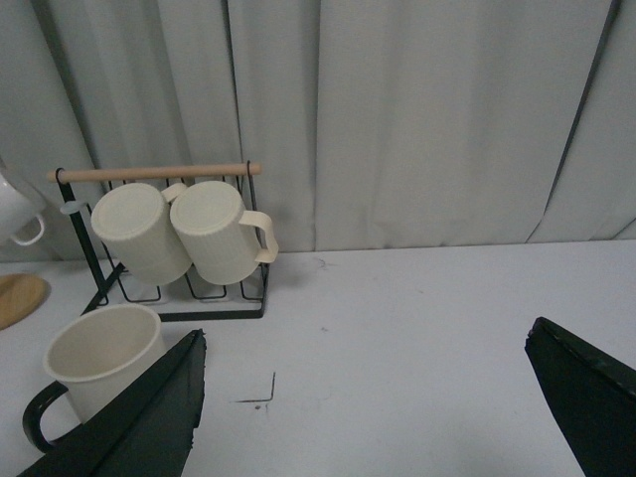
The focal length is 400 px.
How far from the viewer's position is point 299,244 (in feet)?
2.016

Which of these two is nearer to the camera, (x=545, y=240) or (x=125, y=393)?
(x=125, y=393)

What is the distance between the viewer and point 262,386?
0.402 metres

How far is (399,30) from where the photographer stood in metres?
0.436

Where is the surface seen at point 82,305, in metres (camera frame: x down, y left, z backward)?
(0.083, 0.315, -0.526)

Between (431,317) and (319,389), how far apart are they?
0.575 ft

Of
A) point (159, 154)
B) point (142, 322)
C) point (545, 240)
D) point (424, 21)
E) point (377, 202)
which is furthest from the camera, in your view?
point (545, 240)

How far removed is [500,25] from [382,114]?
0.524ft

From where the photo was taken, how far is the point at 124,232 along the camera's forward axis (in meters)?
0.388

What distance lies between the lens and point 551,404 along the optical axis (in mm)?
91

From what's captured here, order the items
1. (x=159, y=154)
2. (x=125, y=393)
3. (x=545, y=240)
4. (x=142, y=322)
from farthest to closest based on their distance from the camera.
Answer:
(x=545, y=240), (x=159, y=154), (x=142, y=322), (x=125, y=393)

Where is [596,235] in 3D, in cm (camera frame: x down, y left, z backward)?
(-1.3, -44.4, -62.6)

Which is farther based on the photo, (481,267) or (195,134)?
(481,267)

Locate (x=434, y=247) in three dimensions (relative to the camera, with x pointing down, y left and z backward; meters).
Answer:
(0.007, -0.186, -0.631)

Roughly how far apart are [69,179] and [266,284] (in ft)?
0.879

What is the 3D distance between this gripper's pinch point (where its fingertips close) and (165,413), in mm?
46

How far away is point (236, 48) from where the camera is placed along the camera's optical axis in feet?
1.436

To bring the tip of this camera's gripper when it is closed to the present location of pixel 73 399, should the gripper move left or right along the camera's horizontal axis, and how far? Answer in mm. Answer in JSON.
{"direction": "left", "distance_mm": 209}

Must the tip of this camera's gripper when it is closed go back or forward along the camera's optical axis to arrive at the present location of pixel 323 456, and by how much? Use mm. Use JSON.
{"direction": "forward", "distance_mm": 235}

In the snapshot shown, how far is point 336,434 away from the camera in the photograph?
1.159 feet

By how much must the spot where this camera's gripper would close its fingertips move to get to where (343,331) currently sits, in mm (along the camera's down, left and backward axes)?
(82, -22, -370)

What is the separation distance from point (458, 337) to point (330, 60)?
1.149 feet

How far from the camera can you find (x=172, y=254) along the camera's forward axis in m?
0.428

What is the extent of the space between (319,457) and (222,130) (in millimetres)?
380

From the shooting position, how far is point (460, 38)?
1.465 ft

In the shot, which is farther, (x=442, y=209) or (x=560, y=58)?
(x=442, y=209)

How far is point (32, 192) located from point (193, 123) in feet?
0.730
